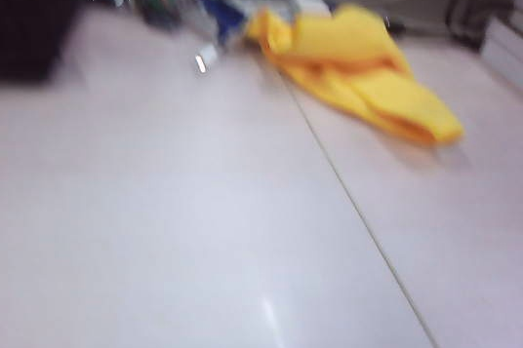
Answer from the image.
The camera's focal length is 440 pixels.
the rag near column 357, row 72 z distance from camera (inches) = 18
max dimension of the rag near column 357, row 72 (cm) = 23
